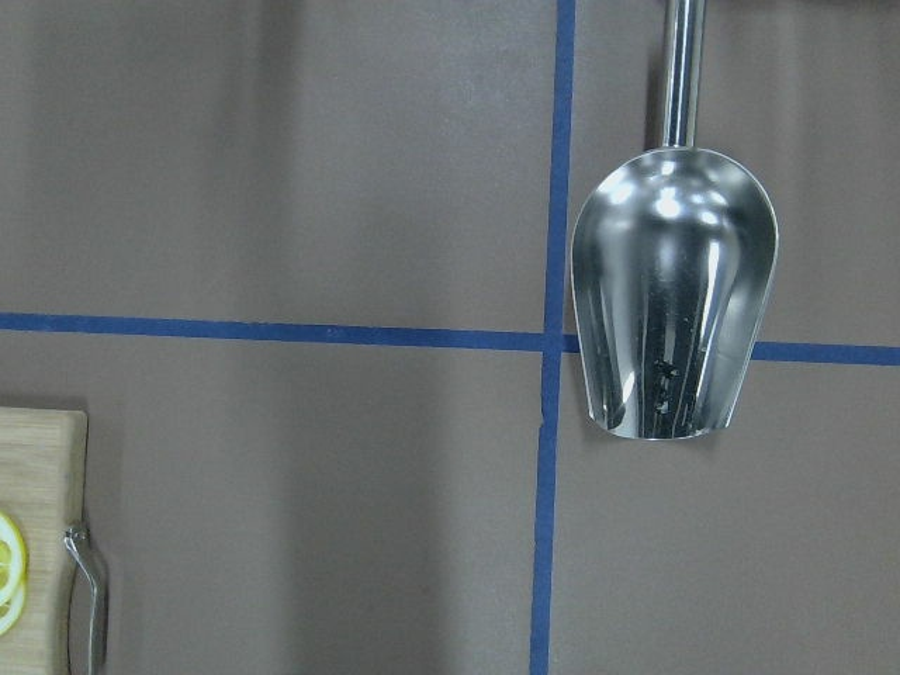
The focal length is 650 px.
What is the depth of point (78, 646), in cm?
36.4
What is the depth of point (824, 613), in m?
0.339
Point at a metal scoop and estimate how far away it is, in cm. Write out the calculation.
Position in the image: (677, 235)
Edge pixels: (586, 203), (776, 241)
Size in pixels = √((776 - 586)² + (241 - 203)²) = 194 px
Physical size ≈ 9.0 cm
Distance = focal length · physical size / size in pixels = 650 · 9.0 / 194 = 30.2 cm
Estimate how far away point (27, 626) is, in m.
0.350
